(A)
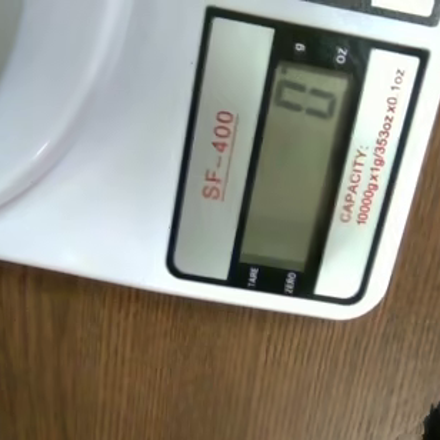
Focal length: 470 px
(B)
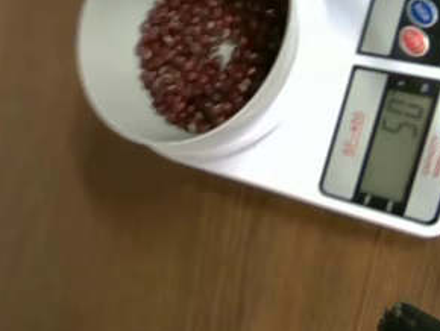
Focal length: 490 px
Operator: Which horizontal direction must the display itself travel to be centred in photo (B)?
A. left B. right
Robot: A. left
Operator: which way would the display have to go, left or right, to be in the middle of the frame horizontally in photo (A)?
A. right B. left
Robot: B. left
